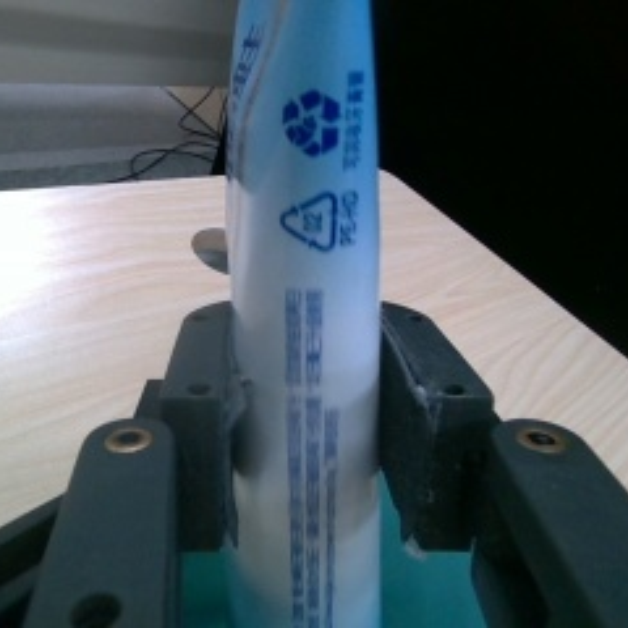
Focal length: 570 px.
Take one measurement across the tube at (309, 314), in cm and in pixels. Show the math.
Physical size ≈ 2.1 cm
Edge pixels: (234, 314), (378, 314)
Size in the image = 378 - 234 = 144 px
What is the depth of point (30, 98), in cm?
188.9
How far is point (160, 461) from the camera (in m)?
0.068
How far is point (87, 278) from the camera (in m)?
0.306
